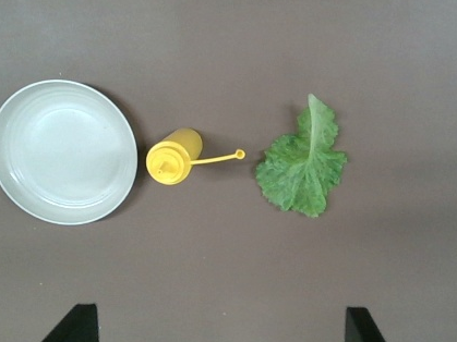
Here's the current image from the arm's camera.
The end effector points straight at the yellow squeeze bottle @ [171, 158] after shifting 2.8 in to the left and 1.3 in up.
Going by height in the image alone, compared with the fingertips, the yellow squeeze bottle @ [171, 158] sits higher.
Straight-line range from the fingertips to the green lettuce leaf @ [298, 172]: 16.7 in.
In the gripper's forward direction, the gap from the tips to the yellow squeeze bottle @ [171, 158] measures 11.0 in.
